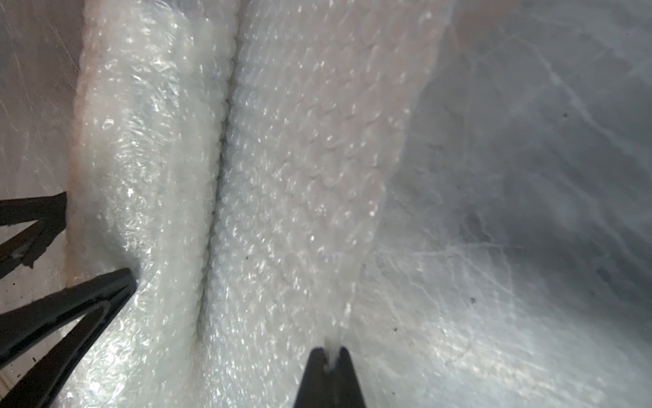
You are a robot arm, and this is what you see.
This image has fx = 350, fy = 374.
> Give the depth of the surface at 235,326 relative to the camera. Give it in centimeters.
I'd estimate 19.2 centimeters.
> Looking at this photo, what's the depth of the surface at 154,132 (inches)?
The camera is 6.1 inches from the surface at 154,132.
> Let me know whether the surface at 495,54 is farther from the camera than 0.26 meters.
no
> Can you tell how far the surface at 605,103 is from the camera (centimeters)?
Roughly 9.7 centimeters.
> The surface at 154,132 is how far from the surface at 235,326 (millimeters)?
My estimate is 102 millimeters.
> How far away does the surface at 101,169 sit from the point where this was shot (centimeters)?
Maybe 16.0 centimeters.
